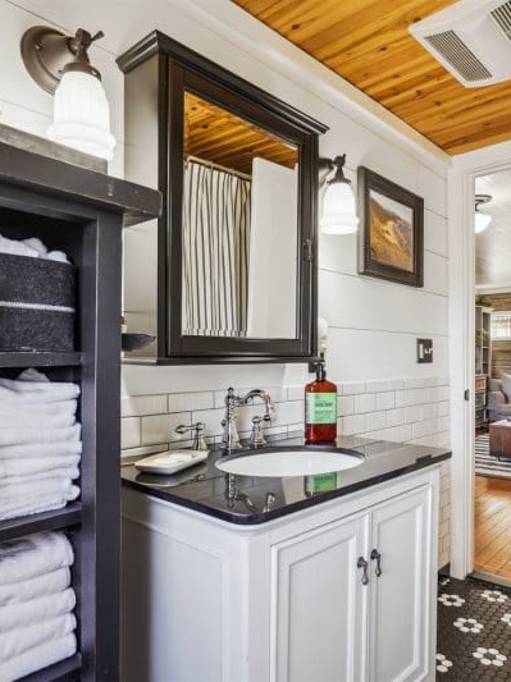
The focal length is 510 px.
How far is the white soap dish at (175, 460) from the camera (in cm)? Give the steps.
Opposite edges: (135, 469), (208, 453)
Actual size ~ 18.1 cm
Size in pixels = sqrt((208 - 135)**2 + (469 - 453)**2) = 75 px
Distance from the camera = focal length * actual size / size in pixels = 510 * 18.1 / 75 = 123.1 cm
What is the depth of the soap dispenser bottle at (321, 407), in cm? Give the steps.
Opposite edges: (321, 358), (321, 445)
Actual size ~ 28.4 cm
Size in pixels = 445 - 358 = 87 px
Distance from the camera = focal length * actual size / size in pixels = 510 * 28.4 / 87 = 166.5 cm
